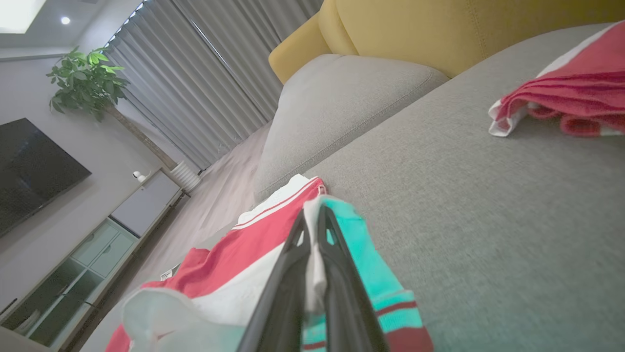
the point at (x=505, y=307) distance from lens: 12.1 centimetres
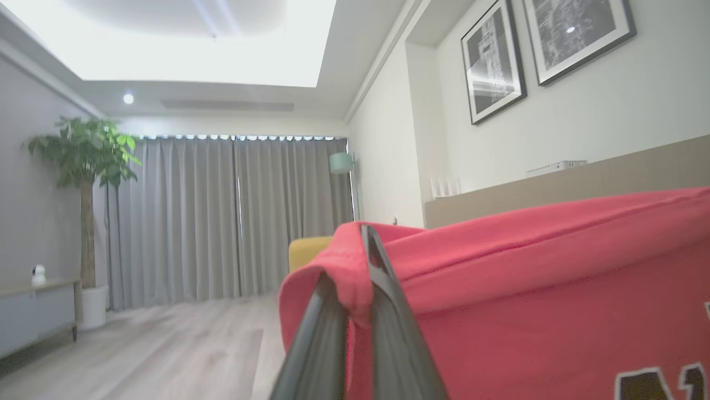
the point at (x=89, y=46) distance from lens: 218.0 centimetres
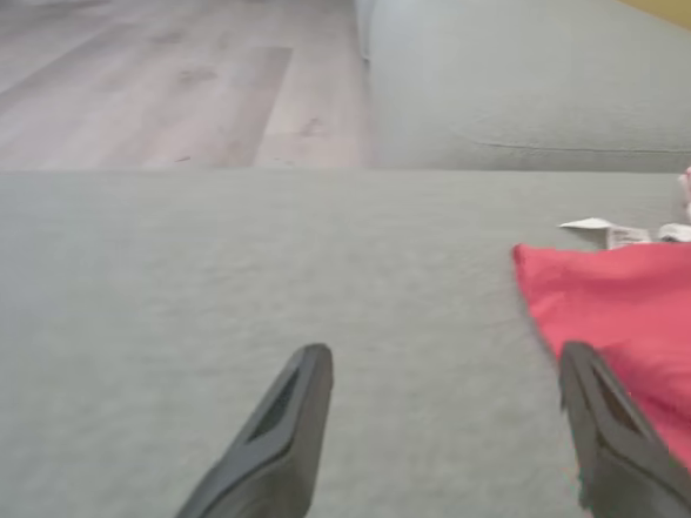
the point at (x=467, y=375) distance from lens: 18.6 centimetres
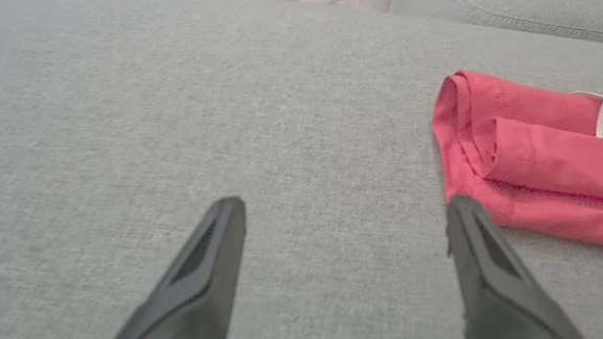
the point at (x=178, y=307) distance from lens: 7.9 centimetres
